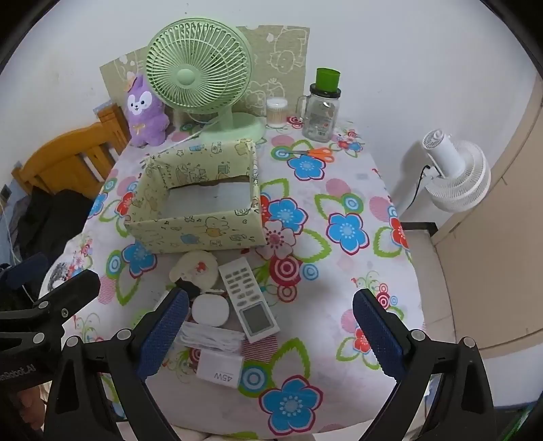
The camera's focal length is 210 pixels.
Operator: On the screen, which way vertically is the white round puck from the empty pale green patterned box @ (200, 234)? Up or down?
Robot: Down.
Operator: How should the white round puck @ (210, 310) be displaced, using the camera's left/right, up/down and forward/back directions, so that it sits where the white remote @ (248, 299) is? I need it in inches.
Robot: Right 2.1 inches, up 0.7 inches and forward 0.2 inches.
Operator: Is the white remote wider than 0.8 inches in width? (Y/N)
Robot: Y.
